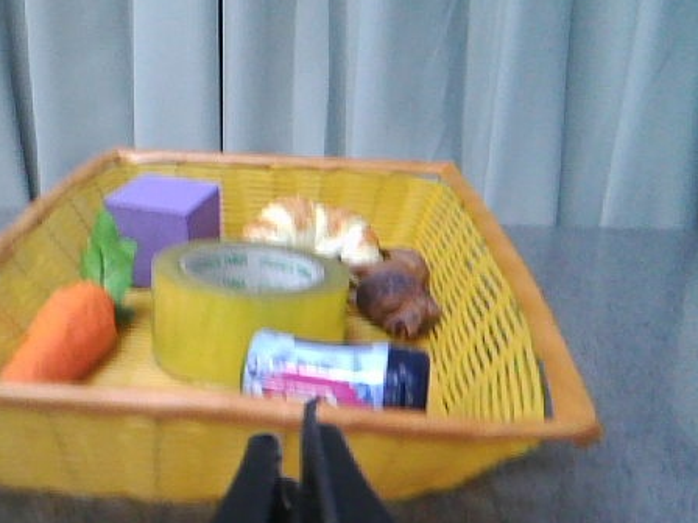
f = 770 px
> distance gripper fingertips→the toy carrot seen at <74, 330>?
30.1 centimetres.
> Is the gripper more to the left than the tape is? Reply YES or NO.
NO.
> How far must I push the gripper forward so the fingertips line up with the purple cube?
38.2 centimetres.
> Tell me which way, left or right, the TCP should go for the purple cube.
Left.
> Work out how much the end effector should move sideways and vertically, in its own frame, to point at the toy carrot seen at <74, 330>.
11.2 centimetres left, 9.2 centimetres down.
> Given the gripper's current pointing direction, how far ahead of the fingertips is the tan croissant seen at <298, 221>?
40.3 centimetres.
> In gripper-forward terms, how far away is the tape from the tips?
26.0 centimetres.
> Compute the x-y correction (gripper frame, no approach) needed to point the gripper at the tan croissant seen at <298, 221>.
0.5 centimetres right, 7.4 centimetres down.
